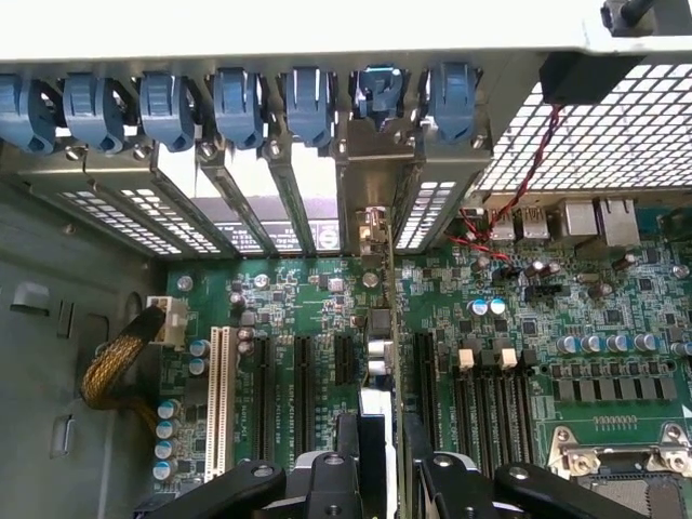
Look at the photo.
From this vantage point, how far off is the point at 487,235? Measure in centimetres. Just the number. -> 18.1
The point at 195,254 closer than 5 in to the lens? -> no
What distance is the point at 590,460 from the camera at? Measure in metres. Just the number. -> 0.206
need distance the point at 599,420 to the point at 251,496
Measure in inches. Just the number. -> 7.8
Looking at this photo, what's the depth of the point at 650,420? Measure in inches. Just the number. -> 8.4
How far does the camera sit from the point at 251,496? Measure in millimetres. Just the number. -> 84
